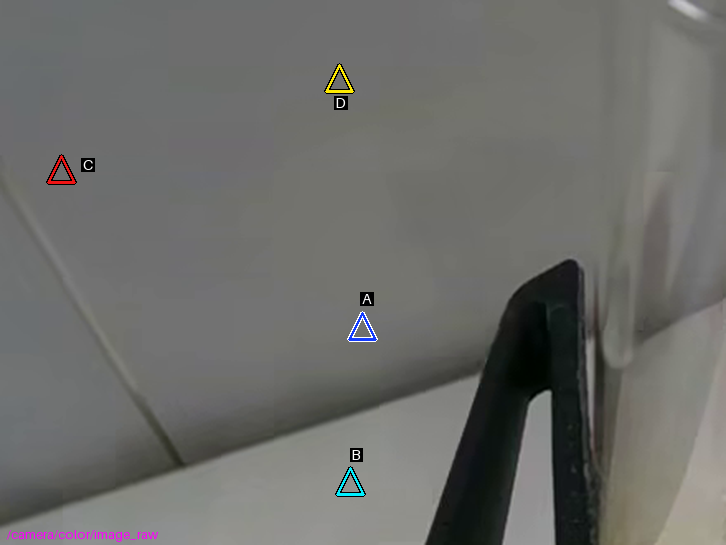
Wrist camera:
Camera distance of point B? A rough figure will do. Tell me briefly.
Close to 42 centimeters.
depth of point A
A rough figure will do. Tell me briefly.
Point A sits about 41 centimeters away.
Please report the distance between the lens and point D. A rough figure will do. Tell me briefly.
Close to 33 centimeters.
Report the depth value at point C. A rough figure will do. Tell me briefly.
33 centimeters, roughly.
